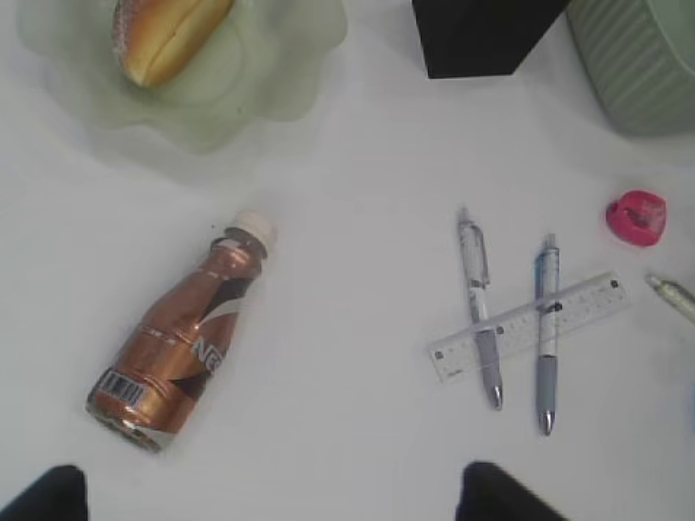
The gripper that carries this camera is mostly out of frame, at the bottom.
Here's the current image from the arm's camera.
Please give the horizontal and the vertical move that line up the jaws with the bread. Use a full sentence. The lateral and vertical move bringing the gripper in line with the bread is 0.07 m left and 0.08 m up.
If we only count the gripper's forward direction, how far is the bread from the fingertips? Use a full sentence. In the gripper's forward direction, the gap from the tips to the bread measures 0.41 m.
